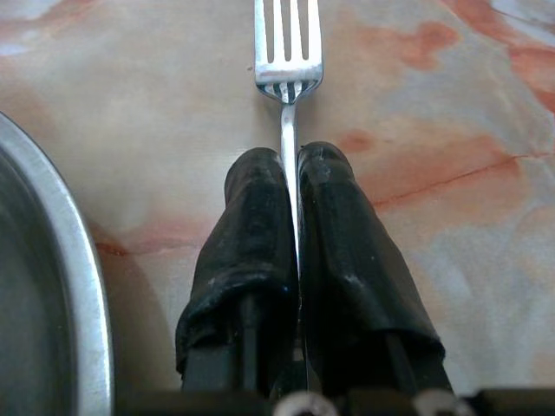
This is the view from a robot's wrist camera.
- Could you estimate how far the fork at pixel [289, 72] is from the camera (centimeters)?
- The camera is 12.9 cm from the fork at pixel [289, 72].
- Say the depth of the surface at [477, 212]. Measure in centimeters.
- I'd say 11.5 cm.
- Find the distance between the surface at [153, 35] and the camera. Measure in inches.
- The surface at [153, 35] sits about 5.7 in away.
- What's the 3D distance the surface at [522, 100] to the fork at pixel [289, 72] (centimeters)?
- It's about 10.2 cm.
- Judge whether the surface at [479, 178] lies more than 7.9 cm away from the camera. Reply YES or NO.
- YES.
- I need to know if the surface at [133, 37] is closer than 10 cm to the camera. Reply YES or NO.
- NO.
